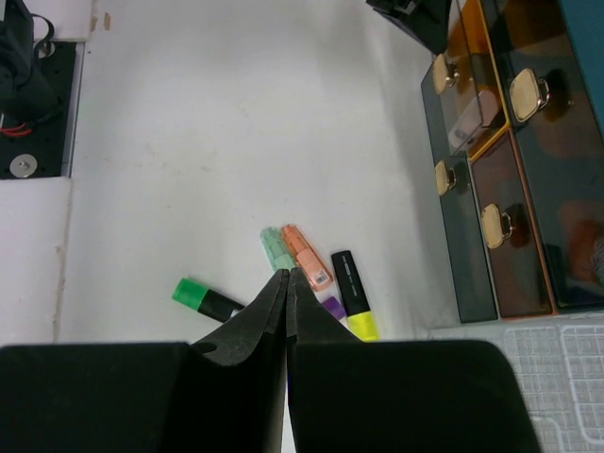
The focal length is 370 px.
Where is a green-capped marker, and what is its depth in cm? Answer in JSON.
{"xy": [192, 294], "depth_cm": 39.5}
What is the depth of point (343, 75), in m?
0.52
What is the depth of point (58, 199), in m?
0.43
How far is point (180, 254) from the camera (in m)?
0.42
